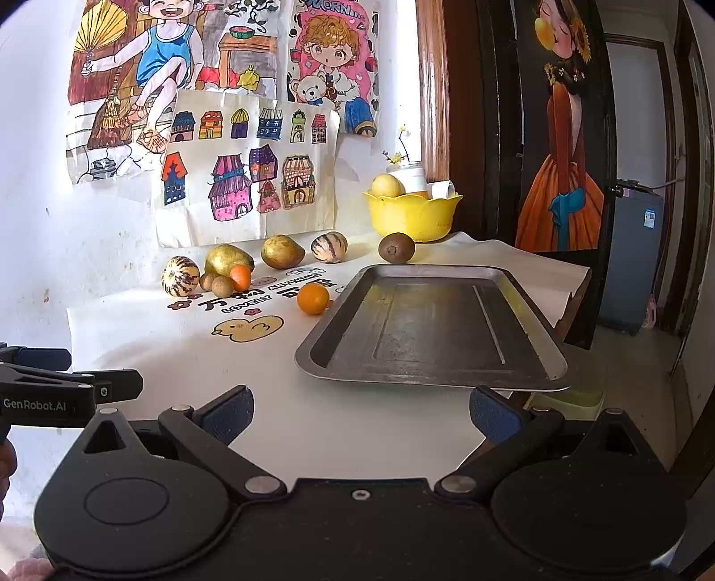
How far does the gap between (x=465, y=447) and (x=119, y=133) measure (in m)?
0.55

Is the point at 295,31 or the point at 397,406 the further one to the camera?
the point at 295,31

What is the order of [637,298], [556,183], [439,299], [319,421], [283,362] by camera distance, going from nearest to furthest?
1. [319,421]
2. [283,362]
3. [439,299]
4. [556,183]
5. [637,298]

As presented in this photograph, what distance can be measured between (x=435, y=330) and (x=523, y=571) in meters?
0.27

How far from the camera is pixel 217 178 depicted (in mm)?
474

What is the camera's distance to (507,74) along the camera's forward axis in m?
0.74

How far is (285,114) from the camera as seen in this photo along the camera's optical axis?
52.3 cm

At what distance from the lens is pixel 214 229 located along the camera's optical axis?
49.1cm

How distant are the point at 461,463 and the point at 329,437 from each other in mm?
75

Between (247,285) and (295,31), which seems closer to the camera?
(247,285)

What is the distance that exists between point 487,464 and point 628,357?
1.89 meters

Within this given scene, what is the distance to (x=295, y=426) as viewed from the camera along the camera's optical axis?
189 millimetres

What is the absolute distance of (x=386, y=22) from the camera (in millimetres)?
602

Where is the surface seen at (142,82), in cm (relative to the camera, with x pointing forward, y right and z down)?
(32.7, -32.2, -33.4)

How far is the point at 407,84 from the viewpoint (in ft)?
2.23

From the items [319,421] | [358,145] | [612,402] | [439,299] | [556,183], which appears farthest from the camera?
[612,402]

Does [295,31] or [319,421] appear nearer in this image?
[319,421]

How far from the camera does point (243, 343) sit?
0.28 m

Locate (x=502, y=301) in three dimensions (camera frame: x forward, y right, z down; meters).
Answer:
(0.356, 0.161, -0.009)

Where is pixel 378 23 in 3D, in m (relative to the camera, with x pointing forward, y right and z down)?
(0.592, 0.044, -0.692)

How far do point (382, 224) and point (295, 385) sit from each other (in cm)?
48.7

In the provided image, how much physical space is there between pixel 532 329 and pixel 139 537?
0.992ft

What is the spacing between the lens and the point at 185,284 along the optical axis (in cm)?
37.3
